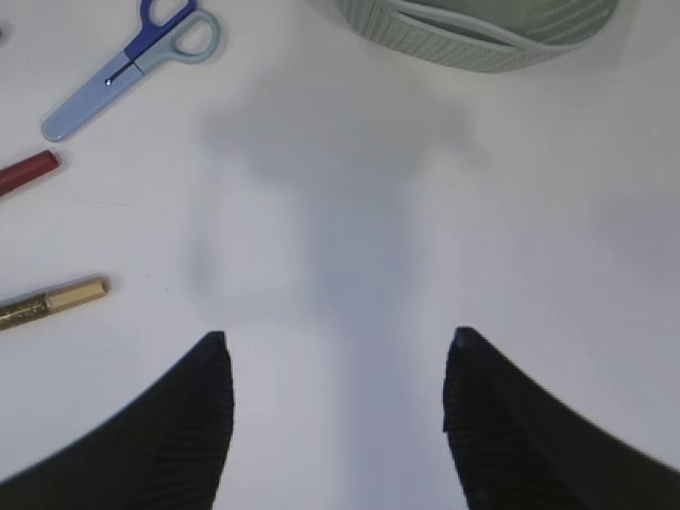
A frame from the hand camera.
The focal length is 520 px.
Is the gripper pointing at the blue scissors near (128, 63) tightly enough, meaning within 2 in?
No

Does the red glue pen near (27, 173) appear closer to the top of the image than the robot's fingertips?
Yes

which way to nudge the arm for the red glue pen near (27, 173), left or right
Left

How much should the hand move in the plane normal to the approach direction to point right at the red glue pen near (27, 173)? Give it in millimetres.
Left: 176 mm, down: 21 mm

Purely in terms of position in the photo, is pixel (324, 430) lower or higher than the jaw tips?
Lower

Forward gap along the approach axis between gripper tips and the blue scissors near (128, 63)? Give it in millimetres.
233 mm

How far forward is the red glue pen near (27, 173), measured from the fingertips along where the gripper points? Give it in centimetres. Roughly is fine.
20 cm

